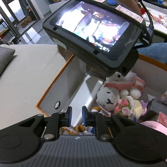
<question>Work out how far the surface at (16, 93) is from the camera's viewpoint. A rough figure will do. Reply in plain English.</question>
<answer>The depth of the surface at (16, 93) is 32cm.</answer>
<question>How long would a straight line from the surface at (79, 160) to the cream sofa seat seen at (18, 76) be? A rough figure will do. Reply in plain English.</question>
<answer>As the crow flies, the surface at (79, 160) to the cream sofa seat seen at (18, 76) is 44cm.</answer>
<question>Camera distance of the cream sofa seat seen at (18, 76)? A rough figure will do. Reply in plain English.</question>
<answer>Seen from the camera, the cream sofa seat seen at (18, 76) lies at a depth of 37cm.</answer>
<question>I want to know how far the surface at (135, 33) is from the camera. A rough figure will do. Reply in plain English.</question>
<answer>Looking through the camera, the surface at (135, 33) is about 9cm away.</answer>
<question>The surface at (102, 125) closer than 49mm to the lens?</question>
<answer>Nope.</answer>
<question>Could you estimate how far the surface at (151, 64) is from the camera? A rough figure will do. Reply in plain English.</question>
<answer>Seen from the camera, the surface at (151, 64) lies at a depth of 17cm.</answer>
